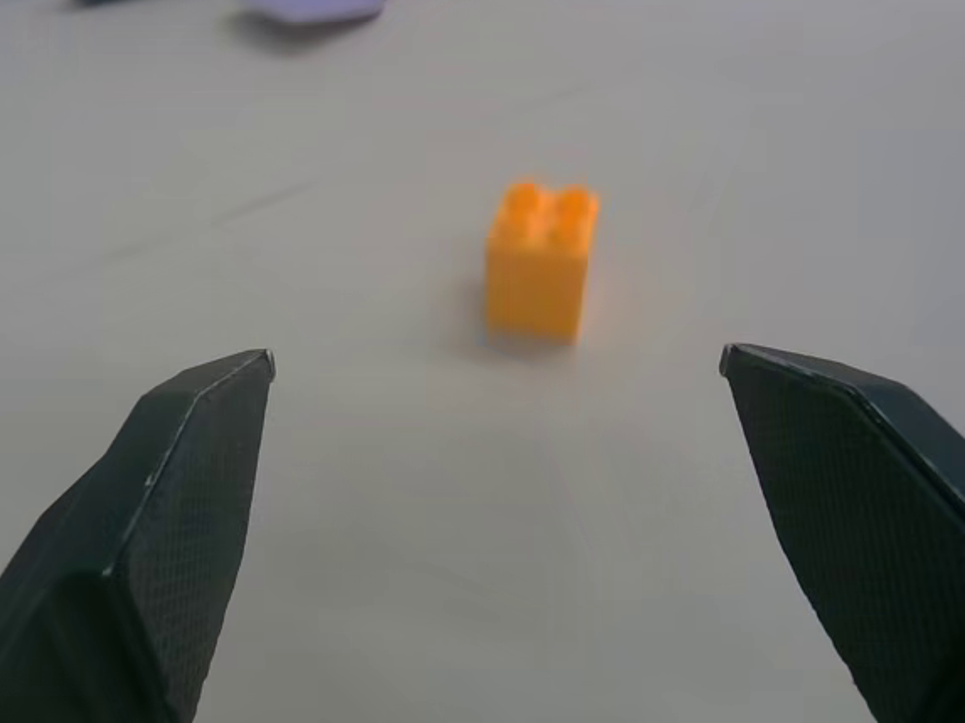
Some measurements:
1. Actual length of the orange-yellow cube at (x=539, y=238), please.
0.043 m
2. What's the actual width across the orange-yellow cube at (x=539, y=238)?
0.027 m
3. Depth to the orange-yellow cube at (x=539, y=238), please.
0.181 m
